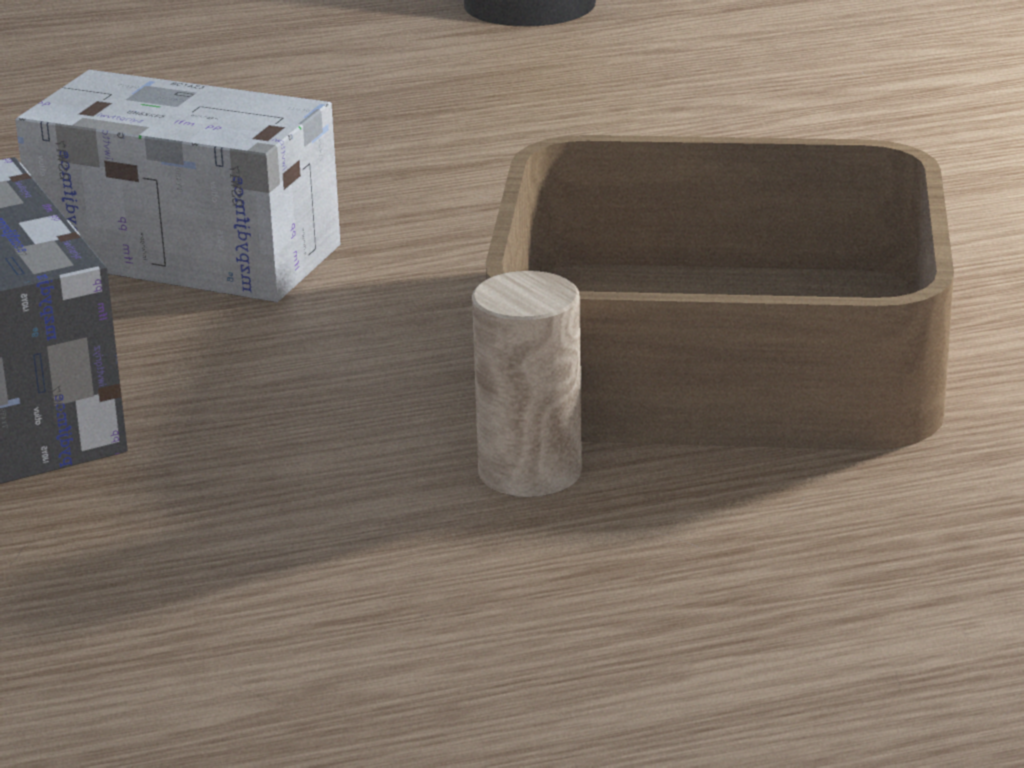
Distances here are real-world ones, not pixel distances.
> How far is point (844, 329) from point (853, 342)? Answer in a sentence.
My estimate is 0.7 cm.
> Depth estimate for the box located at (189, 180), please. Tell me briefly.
About 107.8 cm.
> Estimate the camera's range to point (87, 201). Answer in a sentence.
That's 110.5 cm.
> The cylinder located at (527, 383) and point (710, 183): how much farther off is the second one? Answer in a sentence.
It's 17.1 cm deeper.
